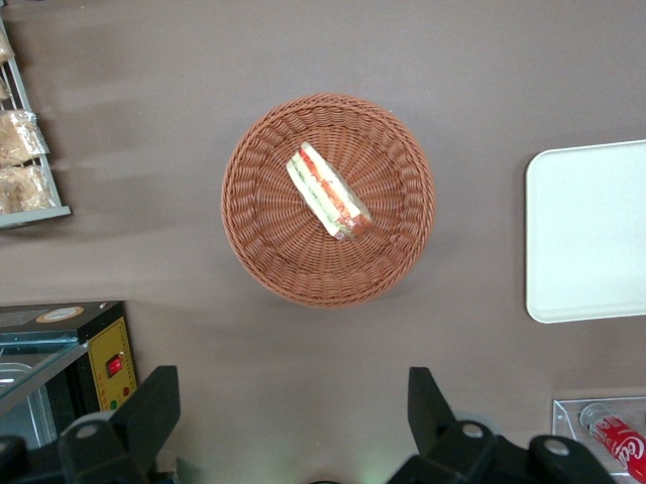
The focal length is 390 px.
- Work out how far left or right the reddish-brown woven basket located at (279, 239) is from the claw. (Unit: mm) Say it as you would aloud.
- Left fifty-six millimetres
- Is the gripper going to be short of the reddish-brown woven basket located at (279, 239) even after moving 700 millimetres in the direction it points? (yes/no)
- No
